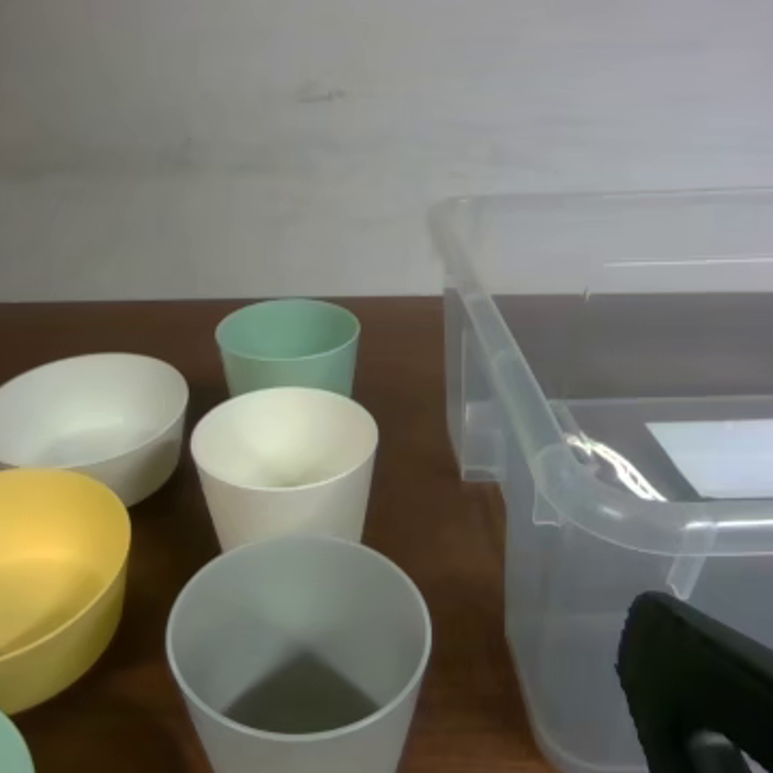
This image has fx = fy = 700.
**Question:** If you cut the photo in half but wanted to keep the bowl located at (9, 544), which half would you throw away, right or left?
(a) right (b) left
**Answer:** a

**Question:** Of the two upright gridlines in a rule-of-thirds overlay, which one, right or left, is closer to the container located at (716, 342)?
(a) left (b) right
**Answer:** b

